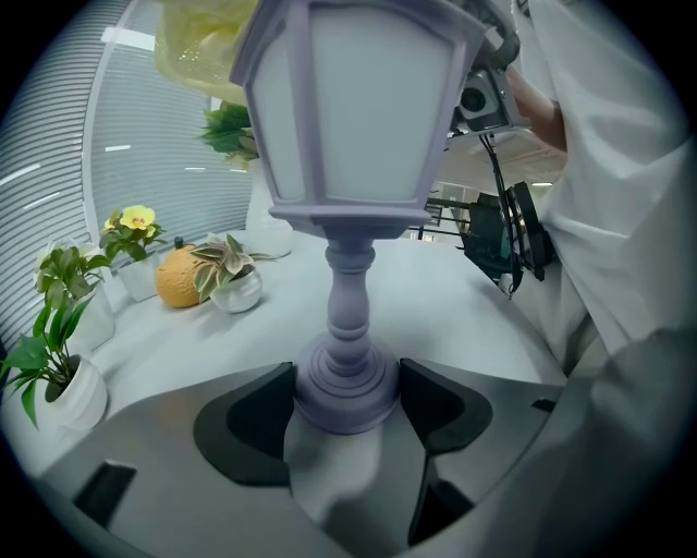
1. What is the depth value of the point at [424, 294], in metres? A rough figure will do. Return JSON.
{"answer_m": 0.21}
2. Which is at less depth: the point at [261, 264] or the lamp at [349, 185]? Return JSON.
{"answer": "lamp at [349, 185]"}
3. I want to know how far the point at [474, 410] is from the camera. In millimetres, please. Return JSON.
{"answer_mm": 36}
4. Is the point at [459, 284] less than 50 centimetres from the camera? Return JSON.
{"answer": true}
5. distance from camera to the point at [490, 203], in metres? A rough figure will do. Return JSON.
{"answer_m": 1.18}
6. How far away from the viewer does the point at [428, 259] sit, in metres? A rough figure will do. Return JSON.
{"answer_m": 0.34}
